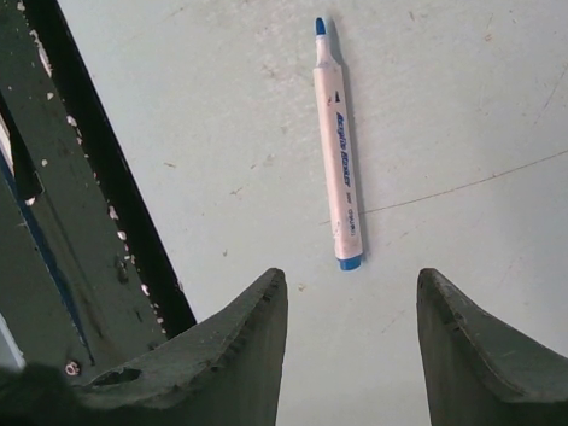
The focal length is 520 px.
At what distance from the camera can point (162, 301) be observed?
0.306 m

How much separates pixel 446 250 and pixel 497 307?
0.114 feet

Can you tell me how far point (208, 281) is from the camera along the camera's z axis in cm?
28.9

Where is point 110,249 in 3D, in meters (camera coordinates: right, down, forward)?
(-0.097, 0.021, 0.309)

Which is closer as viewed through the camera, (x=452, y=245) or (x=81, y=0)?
(x=452, y=245)

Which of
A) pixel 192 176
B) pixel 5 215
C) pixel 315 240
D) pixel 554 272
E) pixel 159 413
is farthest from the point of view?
pixel 5 215

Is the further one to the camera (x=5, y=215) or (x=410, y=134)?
(x=5, y=215)

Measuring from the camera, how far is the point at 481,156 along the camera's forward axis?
211 mm

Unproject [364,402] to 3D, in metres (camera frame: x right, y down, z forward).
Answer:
(0.043, 0.099, 0.268)

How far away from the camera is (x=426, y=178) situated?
223 mm

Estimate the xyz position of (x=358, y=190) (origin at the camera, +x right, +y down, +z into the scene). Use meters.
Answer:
(0.035, -0.011, 0.238)

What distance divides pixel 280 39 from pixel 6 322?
26.1cm

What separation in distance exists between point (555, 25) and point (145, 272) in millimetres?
240

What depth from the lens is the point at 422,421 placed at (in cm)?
25.7

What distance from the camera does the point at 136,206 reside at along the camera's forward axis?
11.70 inches

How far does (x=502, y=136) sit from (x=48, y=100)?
0.237 m

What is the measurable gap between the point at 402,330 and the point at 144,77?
18.0 cm

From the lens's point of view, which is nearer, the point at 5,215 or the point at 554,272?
the point at 554,272

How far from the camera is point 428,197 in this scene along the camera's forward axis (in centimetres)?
22.5

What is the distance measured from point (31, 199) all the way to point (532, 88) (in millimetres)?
278

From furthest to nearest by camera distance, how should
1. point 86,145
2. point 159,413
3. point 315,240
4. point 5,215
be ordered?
point 5,215 → point 86,145 → point 315,240 → point 159,413

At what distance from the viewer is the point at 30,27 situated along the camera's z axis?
29.2 centimetres

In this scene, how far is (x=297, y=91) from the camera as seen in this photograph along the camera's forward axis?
239mm
